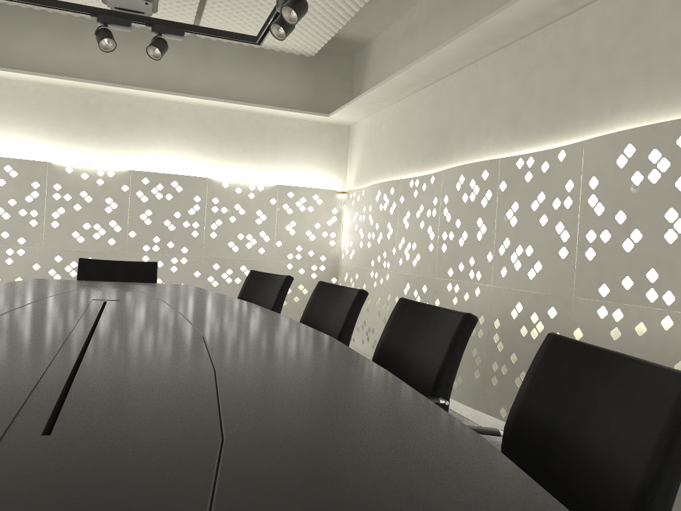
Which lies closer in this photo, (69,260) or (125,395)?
(125,395)

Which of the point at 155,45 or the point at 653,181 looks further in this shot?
the point at 155,45

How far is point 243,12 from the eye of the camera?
4108mm

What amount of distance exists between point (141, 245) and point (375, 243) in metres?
1.87

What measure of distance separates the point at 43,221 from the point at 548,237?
368cm

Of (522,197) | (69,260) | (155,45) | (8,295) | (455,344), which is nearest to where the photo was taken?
(455,344)

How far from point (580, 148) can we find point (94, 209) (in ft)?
11.8

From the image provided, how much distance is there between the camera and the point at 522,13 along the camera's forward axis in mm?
2693

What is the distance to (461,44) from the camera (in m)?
3.14

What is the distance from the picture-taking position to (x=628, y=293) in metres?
2.20

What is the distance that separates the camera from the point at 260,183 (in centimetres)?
502

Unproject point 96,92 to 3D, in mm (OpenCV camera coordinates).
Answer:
(-1943, -1293, 4689)

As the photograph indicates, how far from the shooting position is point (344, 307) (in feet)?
7.19

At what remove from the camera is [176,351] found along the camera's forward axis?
4.12 ft

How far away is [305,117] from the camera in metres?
5.16

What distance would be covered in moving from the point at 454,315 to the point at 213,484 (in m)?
1.06

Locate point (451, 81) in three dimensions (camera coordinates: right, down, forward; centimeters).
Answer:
(69, -108, 367)

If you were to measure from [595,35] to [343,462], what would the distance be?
7.99ft

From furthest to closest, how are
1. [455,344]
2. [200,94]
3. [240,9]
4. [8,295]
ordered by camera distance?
1. [200,94]
2. [240,9]
3. [8,295]
4. [455,344]

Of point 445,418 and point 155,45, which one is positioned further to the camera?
point 155,45

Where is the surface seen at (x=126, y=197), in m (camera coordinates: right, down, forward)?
(-1.69, -0.46, 4.65)

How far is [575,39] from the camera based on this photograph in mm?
2624

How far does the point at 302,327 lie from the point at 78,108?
376 cm
